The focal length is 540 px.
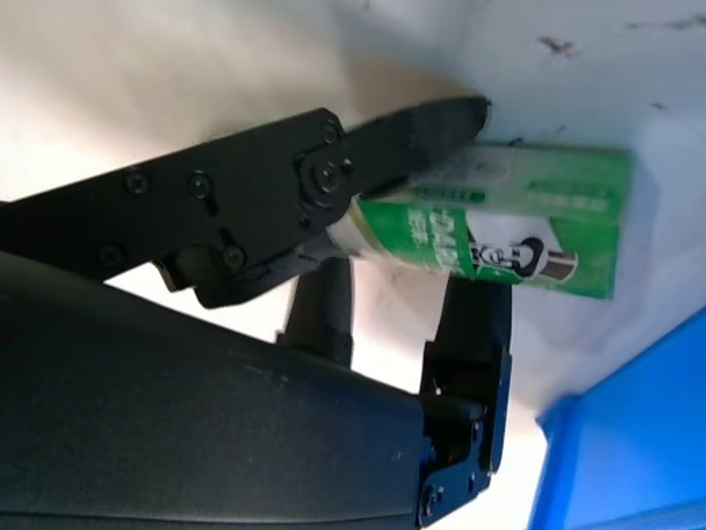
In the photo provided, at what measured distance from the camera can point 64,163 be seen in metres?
0.257

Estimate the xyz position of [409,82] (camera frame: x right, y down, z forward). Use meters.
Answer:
(0.016, -0.052, 0.150)

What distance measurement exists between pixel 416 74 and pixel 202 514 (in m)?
0.123

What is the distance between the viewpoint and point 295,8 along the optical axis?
14.6cm

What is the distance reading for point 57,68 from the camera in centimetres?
20.5

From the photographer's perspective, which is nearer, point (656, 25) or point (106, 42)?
point (656, 25)

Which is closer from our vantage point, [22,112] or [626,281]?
[626,281]

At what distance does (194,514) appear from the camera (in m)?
0.062

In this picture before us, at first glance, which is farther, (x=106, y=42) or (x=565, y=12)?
(x=106, y=42)

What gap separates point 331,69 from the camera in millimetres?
157

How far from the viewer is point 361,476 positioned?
8.1 cm

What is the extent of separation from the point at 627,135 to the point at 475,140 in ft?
0.135

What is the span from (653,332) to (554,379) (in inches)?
2.45

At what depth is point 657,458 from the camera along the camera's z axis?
16.3 centimetres

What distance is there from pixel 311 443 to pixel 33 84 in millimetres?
213

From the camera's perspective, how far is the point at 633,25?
11.6 cm

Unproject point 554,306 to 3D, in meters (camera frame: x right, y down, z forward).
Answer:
(0.079, 0.016, 0.204)

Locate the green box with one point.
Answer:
[524, 237]
